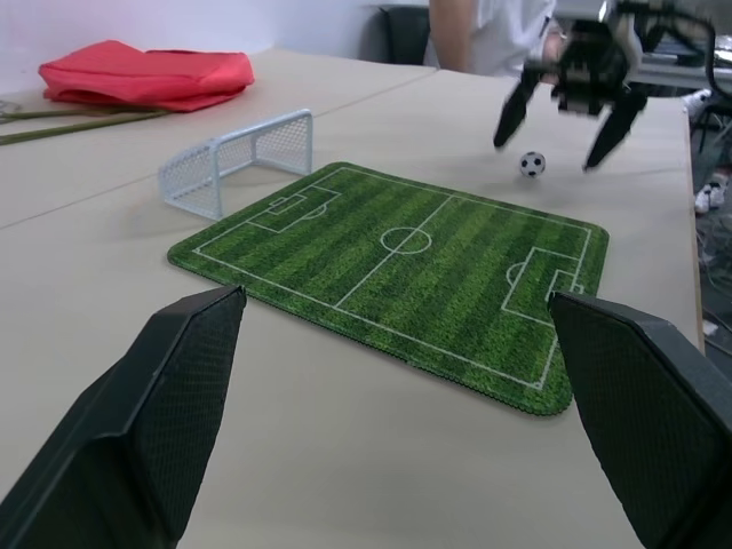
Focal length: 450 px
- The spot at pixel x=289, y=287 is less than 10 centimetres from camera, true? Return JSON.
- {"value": false}
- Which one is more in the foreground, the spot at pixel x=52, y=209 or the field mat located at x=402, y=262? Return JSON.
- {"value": "field mat located at x=402, y=262"}
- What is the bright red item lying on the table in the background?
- It is a red, soft-looking fabric item, possibly a bag or folded cloth.
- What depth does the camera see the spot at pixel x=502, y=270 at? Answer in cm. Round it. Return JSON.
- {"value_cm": 26}
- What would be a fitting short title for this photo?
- Tabletop soccer with robot grippers
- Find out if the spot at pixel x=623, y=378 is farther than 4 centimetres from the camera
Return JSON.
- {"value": true}
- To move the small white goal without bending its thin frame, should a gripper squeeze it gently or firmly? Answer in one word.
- Gently
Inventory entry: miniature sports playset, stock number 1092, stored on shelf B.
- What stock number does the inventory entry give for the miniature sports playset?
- Stock number 1092
